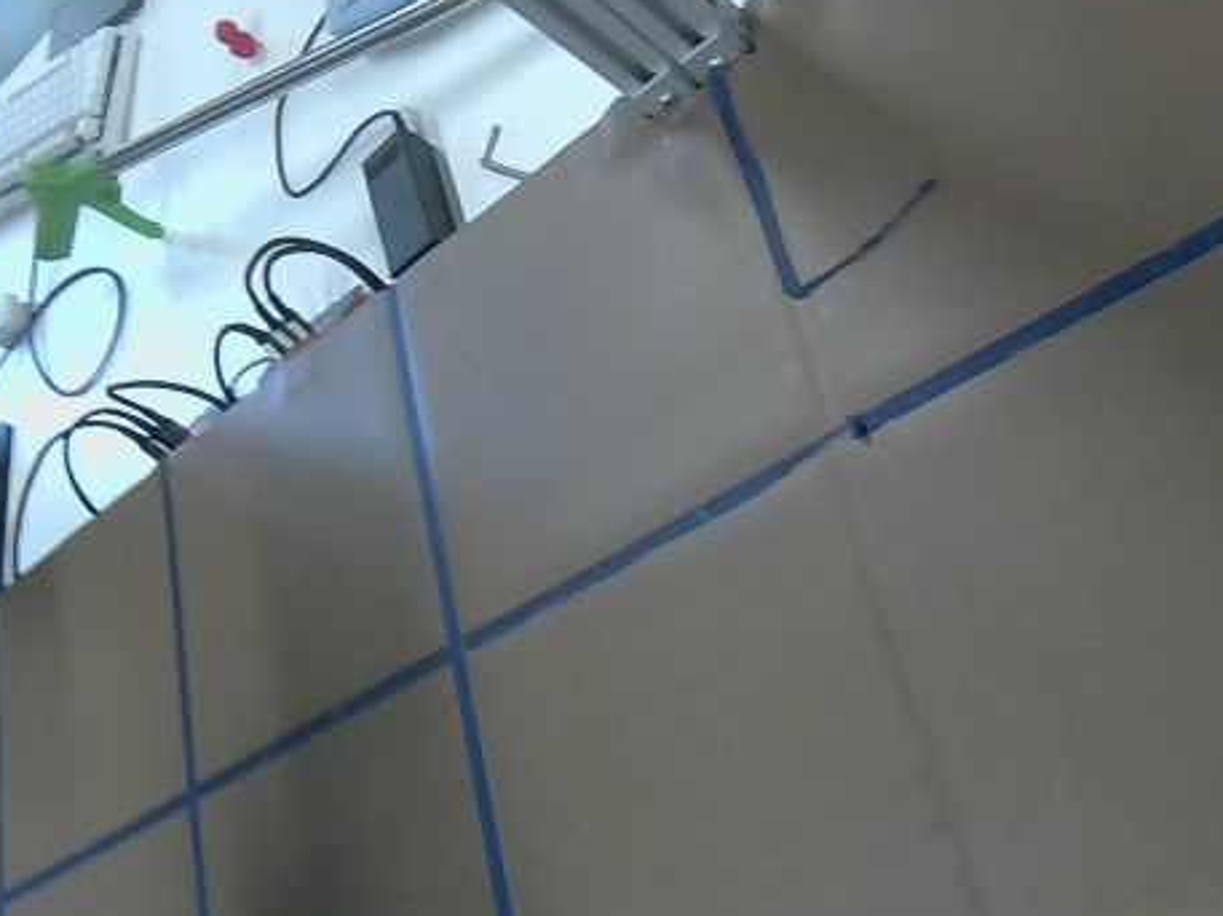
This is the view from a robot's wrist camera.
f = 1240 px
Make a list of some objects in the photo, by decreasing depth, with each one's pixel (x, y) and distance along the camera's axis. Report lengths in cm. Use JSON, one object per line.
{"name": "green clamp", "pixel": [57, 191], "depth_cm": 100.8}
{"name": "black power adapter", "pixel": [410, 202], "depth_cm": 83.5}

